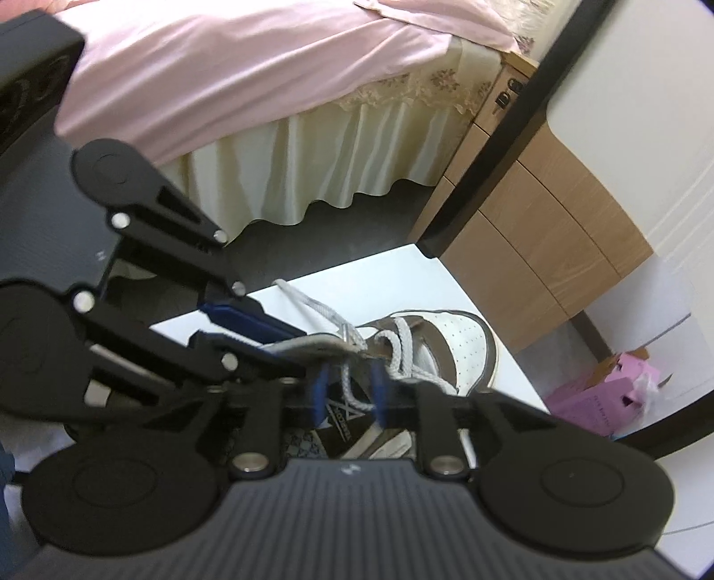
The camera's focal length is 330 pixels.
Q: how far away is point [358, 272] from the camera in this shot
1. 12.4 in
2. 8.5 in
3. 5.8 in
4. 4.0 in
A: 1.
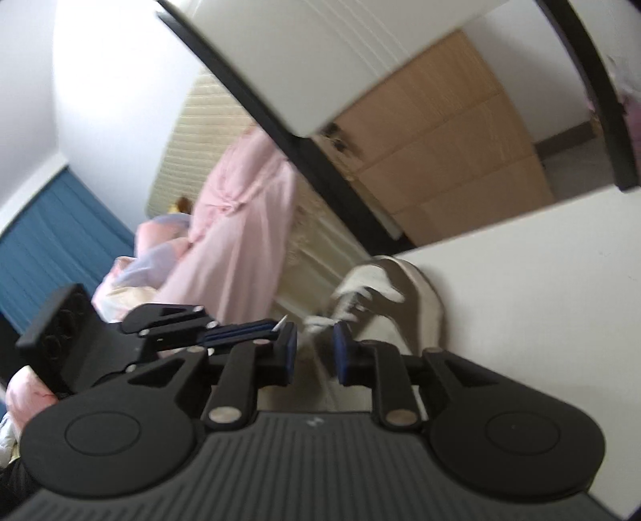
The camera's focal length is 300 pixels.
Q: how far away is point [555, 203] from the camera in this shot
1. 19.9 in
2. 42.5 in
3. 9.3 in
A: 1.
